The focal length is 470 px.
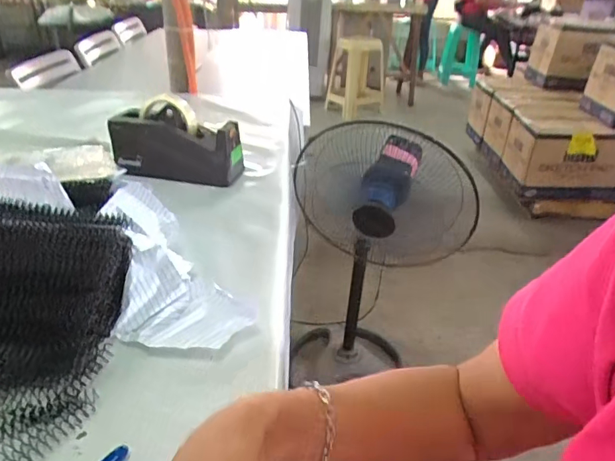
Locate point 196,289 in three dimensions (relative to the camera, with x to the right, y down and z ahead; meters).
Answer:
(-0.114, 0.061, 0.489)

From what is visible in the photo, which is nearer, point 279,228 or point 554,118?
point 279,228

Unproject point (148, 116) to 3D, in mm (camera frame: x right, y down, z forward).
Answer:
(-240, -173, 717)

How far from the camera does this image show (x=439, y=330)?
1541 mm

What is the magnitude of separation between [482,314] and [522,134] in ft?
2.759

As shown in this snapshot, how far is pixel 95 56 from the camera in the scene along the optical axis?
6.162 ft

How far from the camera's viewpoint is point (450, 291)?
161.6 cm

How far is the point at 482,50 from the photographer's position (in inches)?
101.78

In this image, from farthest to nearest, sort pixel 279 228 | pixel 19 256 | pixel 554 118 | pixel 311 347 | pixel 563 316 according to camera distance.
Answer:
pixel 554 118 > pixel 311 347 > pixel 279 228 > pixel 19 256 > pixel 563 316

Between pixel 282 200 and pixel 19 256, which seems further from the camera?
pixel 282 200

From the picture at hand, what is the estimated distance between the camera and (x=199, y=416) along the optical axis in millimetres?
379

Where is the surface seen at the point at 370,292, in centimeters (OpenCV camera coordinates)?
(18.5, 18.3, 139.9)

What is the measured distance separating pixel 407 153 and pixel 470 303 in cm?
76.3

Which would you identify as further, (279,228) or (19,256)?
(279,228)

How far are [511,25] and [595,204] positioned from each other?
1072 millimetres

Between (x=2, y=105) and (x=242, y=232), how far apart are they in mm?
978

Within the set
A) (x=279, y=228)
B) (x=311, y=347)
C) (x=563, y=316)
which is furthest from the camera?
(x=311, y=347)

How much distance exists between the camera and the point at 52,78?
164.8cm

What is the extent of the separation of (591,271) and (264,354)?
288 mm

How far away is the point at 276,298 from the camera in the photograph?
53.7 centimetres

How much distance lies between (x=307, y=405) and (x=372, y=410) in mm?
52

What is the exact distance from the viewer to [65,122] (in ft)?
4.041

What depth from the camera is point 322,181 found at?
99.5cm
